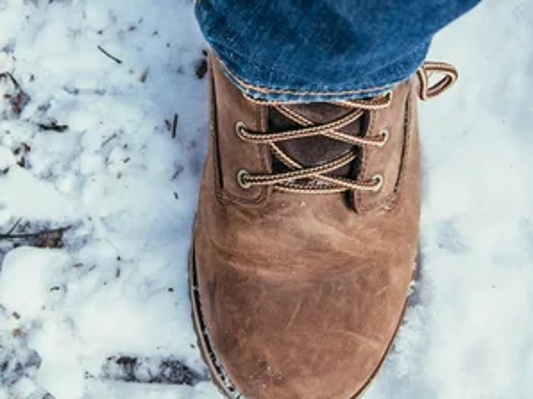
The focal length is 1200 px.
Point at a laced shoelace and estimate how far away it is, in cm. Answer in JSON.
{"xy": [333, 131], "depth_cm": 57.3}
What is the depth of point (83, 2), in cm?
69.1
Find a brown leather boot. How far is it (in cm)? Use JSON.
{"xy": [306, 246], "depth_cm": 60.2}
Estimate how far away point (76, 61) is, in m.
0.688
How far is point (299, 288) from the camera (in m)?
0.607
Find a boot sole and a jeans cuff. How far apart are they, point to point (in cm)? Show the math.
Boot sole: at (238, 394), depth ≈ 63.0 cm
Jeans cuff: at (315, 86), depth ≈ 52.9 cm
Difference in the image plane ≈ 15.5 cm
Depth difference = 63.0 - 52.9 = 10.1 cm
Total distance = √(difference in the image plane² + depth difference²) = √(15.5² + 10.1²) = 18.5 cm
